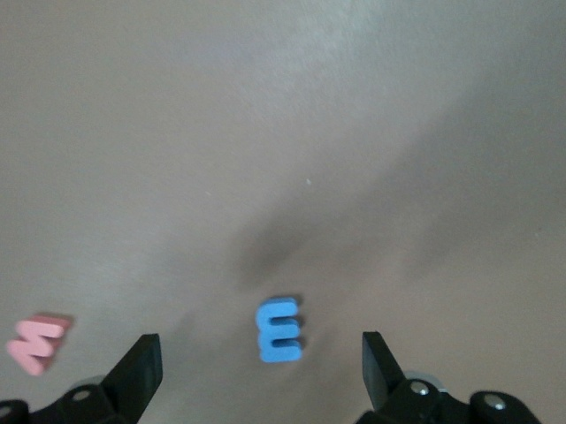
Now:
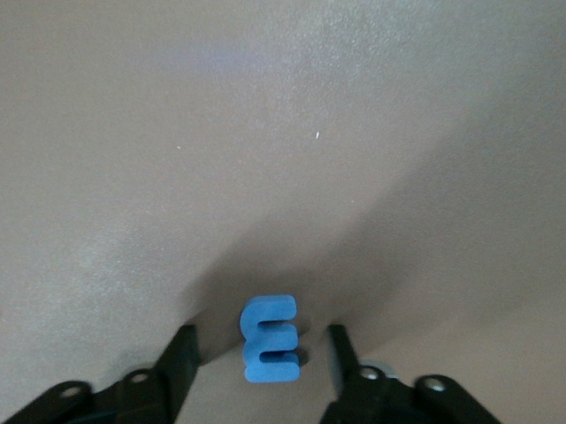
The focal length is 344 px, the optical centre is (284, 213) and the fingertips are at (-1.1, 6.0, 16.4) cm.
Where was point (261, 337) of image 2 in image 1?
[271, 329]
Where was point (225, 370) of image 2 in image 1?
[244, 354]
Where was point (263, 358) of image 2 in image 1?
[274, 344]
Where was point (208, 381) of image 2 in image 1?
[231, 362]
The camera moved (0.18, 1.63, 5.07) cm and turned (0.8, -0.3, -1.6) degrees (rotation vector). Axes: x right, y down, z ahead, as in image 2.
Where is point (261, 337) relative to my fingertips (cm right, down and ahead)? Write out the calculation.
Same point in image 1: (271, 329)
Lens distortion: small
Without the rotation = (271, 329) rotated by (-0.8, 0.3, 1.6) degrees = (269, 334)
Parallax in x = 269 - 261 = 8 px, too small to triangulate
Depth by eye ≈ 14.1 cm
Right of the camera = (x - centre x) · depth / focal length = (261 - 284) · 14.1 / 344 = -0.9 cm
Down from the camera = (y - centre y) · depth / focal length = (337 - 213) · 14.1 / 344 = 5.1 cm
Offset = (right, down, depth) - fingertips = (-0.9, 5.1, 14.1) - (-1.1, 6.0, 16.4) = (0.2, -0.9, -2.3) cm
Between the fingers? maybe
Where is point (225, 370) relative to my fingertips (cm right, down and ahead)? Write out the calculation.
Same point in image 1: (244, 354)
Lens distortion: small
Without the rotation = (244, 354) rotated by (-0.8, 0.3, 1.6) degrees = (242, 358)
Parallax in x = 242 - 225 = 17 px
Pixels from centre = 242 - 284 = -42 px
Depth = (focal length · move right - pixels from centre · move ahead) / parallax = (344 · 0.18 - (-42) · 5.07) / 17 = (61.92 - (-212.94)) / 17 = 274.86 / 17 = 16.2 cm
Right of the camera = (x - centre x) · depth / focal length = (225 - 284) · 16.2 / 344 = -2.8 cm
Down from the camera = (y - centre y) · depth / focal length = (370 - 213) · 16.2 / 344 = 7.4 cm
Offset = (right, down, depth) - fingertips = (-2.8, 7.4, 16.2) - (-1.1, 6.0, 16.4) = (-1.7, 1.4, -0.2) cm
Between the fingers? maybe
